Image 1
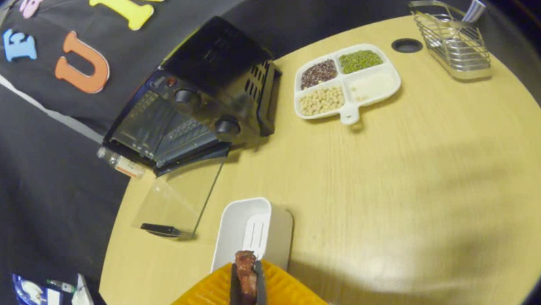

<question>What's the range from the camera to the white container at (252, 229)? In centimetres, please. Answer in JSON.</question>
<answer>{"estimate_cm": 23.4}</answer>
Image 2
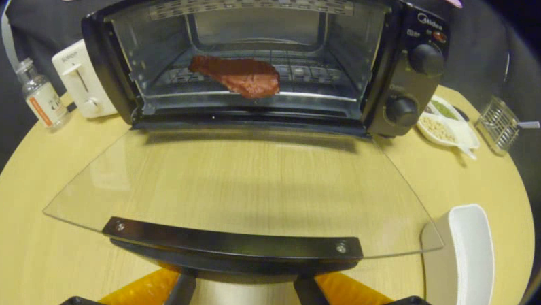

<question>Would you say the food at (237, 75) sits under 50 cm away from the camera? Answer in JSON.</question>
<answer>{"estimate": true}</answer>
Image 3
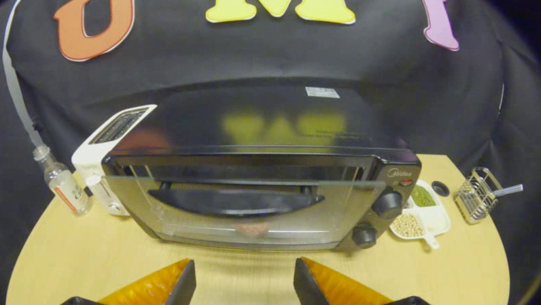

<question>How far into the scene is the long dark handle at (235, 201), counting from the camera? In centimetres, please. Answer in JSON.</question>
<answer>{"estimate_cm": 17.6}</answer>
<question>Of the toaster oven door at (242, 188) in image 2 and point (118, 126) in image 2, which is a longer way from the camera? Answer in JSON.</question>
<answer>{"estimate": "point (118, 126) in image 2"}</answer>
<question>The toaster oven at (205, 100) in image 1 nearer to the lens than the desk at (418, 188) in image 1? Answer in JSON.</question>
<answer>{"estimate": false}</answer>
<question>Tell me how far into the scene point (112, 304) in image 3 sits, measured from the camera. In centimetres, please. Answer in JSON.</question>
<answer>{"estimate_cm": 5.7}</answer>
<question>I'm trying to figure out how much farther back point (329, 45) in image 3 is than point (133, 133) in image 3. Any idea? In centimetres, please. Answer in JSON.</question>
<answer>{"estimate_cm": 23.3}</answer>
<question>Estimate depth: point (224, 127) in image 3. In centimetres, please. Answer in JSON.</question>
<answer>{"estimate_cm": 22.3}</answer>
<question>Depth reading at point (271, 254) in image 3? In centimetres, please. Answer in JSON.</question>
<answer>{"estimate_cm": 28.8}</answer>
